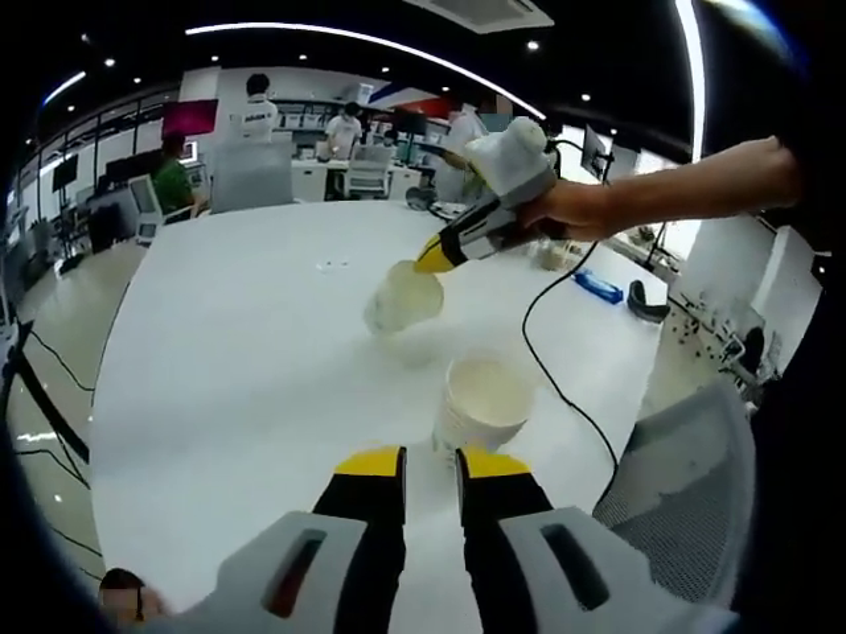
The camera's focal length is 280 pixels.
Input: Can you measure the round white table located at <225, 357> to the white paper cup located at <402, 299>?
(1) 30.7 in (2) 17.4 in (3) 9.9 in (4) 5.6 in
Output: 3
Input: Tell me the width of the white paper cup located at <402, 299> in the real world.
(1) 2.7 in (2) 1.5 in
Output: 1
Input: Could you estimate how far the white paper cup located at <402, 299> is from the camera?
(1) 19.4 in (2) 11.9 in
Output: 2
